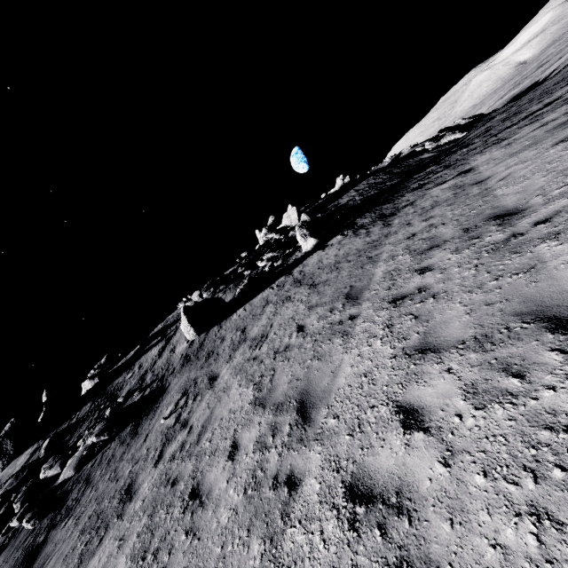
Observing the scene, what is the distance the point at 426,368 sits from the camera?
3.89 metres

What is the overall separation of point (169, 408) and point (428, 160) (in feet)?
88.5

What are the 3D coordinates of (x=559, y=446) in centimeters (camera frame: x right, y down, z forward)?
(208, 123, 214)

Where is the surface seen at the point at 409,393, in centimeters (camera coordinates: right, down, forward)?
(167, 145, 377)

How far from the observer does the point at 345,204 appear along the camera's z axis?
28.2m

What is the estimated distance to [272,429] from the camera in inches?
221

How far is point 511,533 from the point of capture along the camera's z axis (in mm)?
1959

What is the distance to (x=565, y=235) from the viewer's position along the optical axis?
4.04 m

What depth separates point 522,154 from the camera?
8.36 m

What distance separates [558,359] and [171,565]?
19.6 ft

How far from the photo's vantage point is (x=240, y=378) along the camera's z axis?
920 cm

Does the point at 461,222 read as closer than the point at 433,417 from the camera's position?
No

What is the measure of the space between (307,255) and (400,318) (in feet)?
45.3

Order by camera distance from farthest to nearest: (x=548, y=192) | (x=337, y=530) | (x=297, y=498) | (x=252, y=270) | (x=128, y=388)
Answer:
(x=252, y=270)
(x=128, y=388)
(x=548, y=192)
(x=297, y=498)
(x=337, y=530)

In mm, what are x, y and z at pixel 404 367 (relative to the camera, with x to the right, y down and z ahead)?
(1803, 1257, 4258)

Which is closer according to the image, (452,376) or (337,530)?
(337,530)

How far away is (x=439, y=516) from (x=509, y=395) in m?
1.29

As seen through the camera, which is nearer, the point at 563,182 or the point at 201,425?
the point at 563,182

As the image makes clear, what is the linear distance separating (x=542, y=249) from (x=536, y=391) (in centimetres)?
264

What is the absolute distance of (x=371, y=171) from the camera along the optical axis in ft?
184

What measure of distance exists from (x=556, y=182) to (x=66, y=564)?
46.6ft

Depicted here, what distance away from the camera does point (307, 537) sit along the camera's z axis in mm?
3189

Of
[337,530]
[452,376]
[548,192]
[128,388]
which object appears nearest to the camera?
[337,530]
